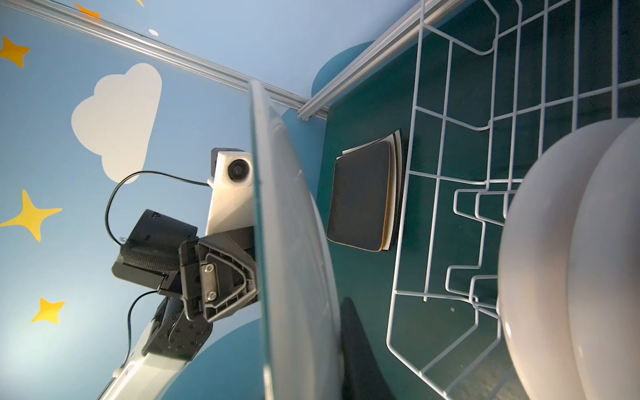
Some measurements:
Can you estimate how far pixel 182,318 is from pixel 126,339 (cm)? 51.9 cm
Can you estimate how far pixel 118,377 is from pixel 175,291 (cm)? 16.2 cm
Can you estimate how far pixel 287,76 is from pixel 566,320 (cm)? 72.6 cm
